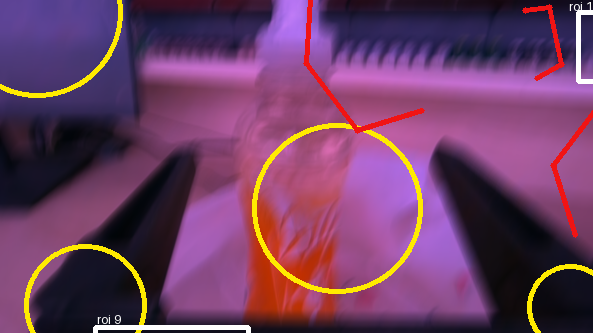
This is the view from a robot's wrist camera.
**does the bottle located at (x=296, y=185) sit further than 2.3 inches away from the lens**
yes

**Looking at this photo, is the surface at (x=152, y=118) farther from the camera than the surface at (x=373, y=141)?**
yes

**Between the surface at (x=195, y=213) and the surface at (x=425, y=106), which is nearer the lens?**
the surface at (x=195, y=213)

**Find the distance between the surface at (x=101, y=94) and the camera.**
~14.3 inches

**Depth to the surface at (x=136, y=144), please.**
~21.3 inches

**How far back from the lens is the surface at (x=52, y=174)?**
~16.9 inches

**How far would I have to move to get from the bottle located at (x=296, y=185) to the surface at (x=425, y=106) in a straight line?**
~12.7 inches

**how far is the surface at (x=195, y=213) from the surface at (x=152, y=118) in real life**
~14.0 inches

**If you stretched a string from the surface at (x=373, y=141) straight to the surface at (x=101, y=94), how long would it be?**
~14.0 inches

